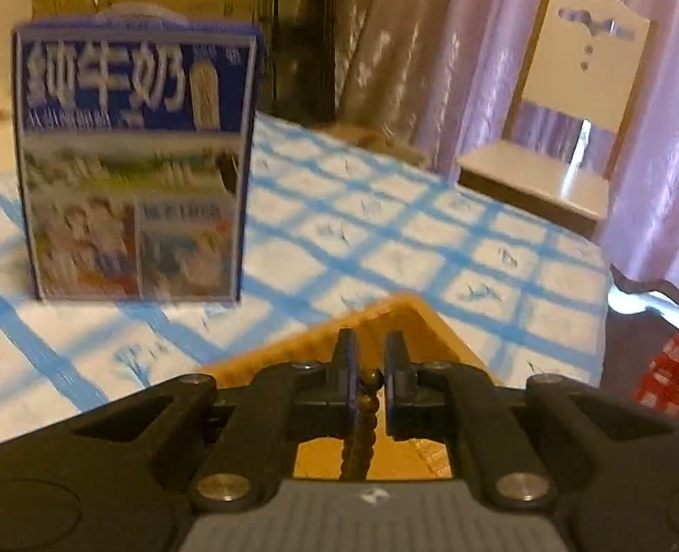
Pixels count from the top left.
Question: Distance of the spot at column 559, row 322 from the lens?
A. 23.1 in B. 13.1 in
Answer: A

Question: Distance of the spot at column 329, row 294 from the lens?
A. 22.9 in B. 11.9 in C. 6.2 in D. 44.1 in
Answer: A

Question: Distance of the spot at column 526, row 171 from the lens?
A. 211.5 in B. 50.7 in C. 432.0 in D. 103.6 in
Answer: B

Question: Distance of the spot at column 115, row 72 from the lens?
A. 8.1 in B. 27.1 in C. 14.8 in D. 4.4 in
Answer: C

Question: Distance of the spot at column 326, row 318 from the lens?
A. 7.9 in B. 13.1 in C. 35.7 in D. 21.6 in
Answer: D

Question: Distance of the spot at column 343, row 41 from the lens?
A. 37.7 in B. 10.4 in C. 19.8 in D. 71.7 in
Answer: D

